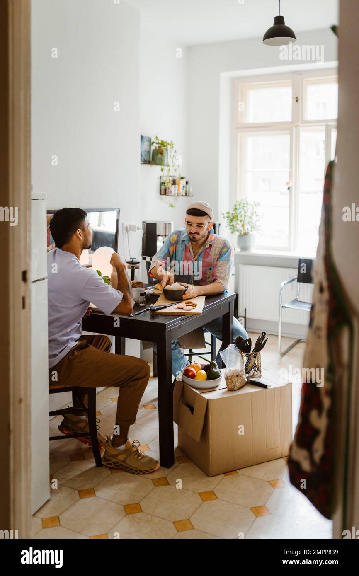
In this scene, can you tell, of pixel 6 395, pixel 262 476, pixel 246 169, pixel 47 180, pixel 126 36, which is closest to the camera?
pixel 6 395

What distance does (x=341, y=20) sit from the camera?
113 cm

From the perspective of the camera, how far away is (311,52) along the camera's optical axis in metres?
4.85

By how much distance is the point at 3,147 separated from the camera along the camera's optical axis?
149 cm

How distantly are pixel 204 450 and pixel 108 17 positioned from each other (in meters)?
3.07

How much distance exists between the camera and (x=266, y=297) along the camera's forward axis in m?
5.33

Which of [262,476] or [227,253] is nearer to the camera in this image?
[262,476]

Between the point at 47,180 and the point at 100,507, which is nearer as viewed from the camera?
the point at 100,507

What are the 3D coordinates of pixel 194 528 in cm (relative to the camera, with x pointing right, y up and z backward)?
(7, -104, -221)

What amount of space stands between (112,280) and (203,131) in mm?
3000

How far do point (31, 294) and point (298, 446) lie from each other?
4.89 feet

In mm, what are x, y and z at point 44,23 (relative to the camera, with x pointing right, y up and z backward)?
(-816, 1595, -3066)

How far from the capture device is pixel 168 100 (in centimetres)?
507

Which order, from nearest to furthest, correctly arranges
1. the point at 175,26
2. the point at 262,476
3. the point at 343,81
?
the point at 343,81
the point at 262,476
the point at 175,26

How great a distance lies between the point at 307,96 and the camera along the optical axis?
5.18 metres

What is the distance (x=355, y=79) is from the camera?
1.11 m

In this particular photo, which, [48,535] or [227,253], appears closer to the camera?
[48,535]

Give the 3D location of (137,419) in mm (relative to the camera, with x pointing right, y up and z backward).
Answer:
(-278, -858, -3328)

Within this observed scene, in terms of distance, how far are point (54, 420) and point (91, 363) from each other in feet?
3.07

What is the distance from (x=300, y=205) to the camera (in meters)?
5.36

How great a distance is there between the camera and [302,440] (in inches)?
44.7

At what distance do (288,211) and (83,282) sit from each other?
3.33 meters

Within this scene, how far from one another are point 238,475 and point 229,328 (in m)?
1.10
